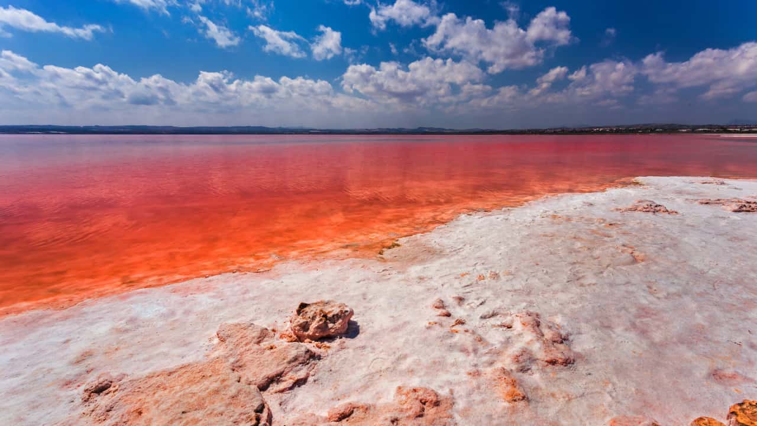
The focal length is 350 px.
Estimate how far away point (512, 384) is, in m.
2.85
